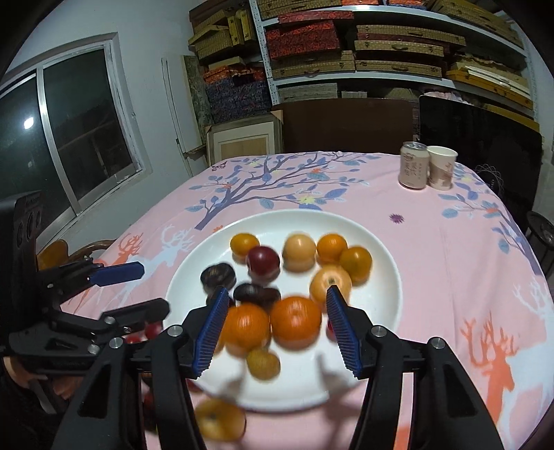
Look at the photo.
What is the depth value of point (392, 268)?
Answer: 197 mm
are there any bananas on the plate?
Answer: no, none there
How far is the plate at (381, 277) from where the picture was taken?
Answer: 206 mm
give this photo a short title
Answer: robot gripper over a fruit plate
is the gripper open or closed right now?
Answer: it's open, with a gap between the two blue-padded fingers.
